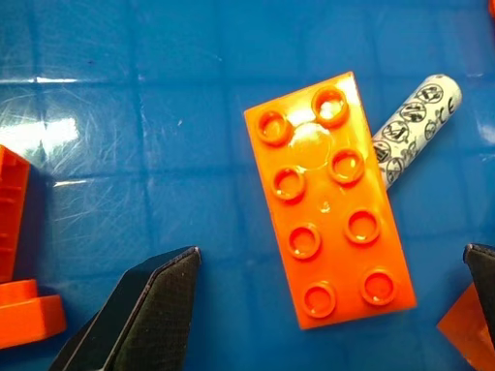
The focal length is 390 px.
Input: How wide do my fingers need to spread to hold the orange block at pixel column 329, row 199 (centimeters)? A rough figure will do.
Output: 3
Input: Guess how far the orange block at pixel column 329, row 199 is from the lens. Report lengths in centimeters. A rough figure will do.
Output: 10
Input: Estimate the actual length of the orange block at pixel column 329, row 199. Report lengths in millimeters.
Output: 61
